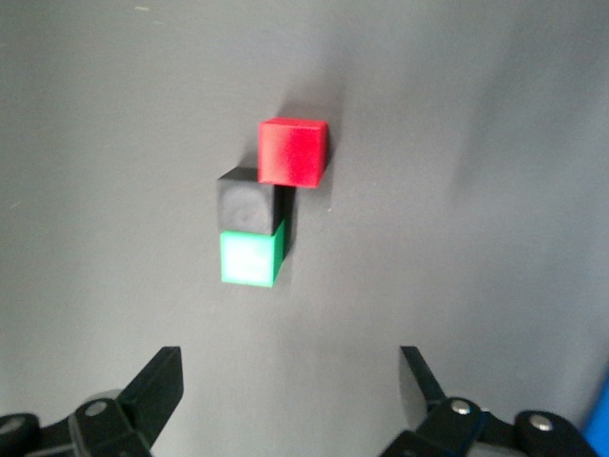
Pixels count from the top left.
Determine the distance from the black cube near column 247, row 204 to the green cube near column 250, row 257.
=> 34 mm.
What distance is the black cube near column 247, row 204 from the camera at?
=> 219 mm.
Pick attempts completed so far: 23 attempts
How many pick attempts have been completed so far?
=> So far, 23 attempts have been completed.
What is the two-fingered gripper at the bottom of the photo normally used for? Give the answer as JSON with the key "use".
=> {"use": "grasping and moving objects"}
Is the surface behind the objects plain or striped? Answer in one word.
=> Plain
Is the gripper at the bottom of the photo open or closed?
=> The gripper is open.
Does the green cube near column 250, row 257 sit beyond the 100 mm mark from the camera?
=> Yes.
